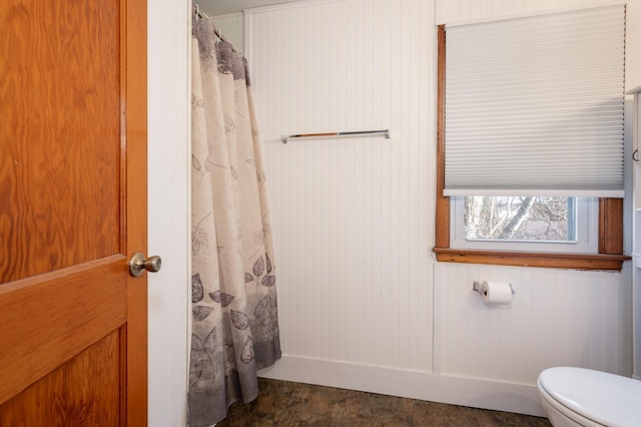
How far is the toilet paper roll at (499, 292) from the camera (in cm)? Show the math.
Endpoints: (481, 292), (513, 292)
True size ~ 16.0 cm
Size in the image = 513 - 481 = 32 px
Focal length ~ 300 px
Distance from the camera = focal length * true size / size in the image = 300 * 16.0 / 32 = 150.0 cm
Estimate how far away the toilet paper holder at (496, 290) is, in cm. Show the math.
Endpoints: (473, 290), (514, 290)
True size ~ 21.7 cm
Size in the image = 514 - 473 = 41 px
Distance from the camera = focal length * true size / size in the image = 300 * 21.7 / 41 = 158.8 cm
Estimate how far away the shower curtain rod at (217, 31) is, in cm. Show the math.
Endpoints: (193, 4), (237, 52)
True size ~ 29.8 cm
Size in the image = sqrt((237 - 193)**2 + (52 - 4)**2) = 65 px
Distance from the camera = focal length * true size / size in the image = 300 * 29.8 / 65 = 137.5 cm
